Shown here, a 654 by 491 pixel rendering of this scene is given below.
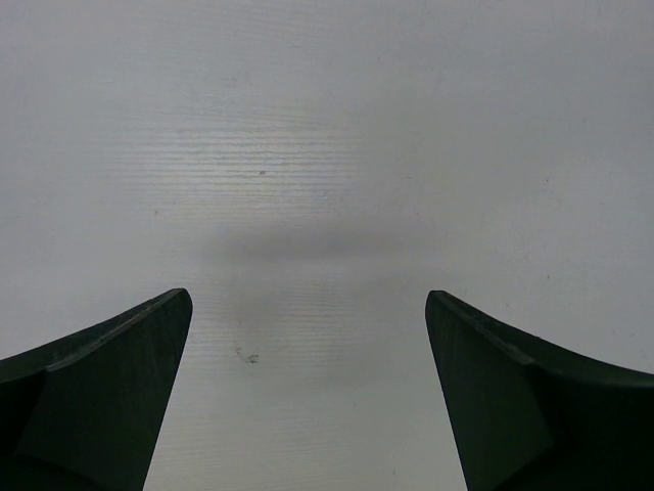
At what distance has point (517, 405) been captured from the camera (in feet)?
0.264

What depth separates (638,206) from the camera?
308 mm

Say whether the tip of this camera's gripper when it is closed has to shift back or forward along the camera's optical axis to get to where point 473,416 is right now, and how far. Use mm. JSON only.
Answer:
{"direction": "back", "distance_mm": 46}

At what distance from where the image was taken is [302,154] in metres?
0.270

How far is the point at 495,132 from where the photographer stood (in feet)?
0.939

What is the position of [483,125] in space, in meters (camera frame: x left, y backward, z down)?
(-0.116, -0.284, -0.091)

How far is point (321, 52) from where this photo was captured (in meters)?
0.264

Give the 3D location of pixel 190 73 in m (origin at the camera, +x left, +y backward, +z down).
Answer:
(0.085, -0.255, -0.115)

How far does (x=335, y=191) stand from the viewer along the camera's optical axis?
27.5 centimetres

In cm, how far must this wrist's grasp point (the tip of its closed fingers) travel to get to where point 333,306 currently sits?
13.7

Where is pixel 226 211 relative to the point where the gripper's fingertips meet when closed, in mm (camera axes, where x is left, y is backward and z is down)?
(59, -118, -44)

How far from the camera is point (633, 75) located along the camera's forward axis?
0.296 m

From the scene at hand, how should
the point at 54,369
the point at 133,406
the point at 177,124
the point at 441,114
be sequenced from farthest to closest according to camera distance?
the point at 441,114 → the point at 177,124 → the point at 133,406 → the point at 54,369

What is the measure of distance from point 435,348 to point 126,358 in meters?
0.097

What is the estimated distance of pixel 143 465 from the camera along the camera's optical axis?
11.2cm

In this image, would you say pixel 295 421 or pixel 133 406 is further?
pixel 295 421

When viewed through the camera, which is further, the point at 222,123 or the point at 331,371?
the point at 331,371

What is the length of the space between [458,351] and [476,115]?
0.727 ft

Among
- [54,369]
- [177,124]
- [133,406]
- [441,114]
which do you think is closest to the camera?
[54,369]

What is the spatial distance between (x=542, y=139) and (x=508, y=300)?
121 millimetres

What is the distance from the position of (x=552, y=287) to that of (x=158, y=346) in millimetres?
292

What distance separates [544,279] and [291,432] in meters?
0.222

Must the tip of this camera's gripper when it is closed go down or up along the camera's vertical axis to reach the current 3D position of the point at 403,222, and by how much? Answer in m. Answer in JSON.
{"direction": "up", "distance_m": 0.038}

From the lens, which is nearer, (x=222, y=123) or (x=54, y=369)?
(x=54, y=369)

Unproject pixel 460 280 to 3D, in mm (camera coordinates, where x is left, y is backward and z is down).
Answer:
(-102, -295, 21)

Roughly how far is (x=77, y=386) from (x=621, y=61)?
1.262ft

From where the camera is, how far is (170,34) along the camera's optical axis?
251 millimetres
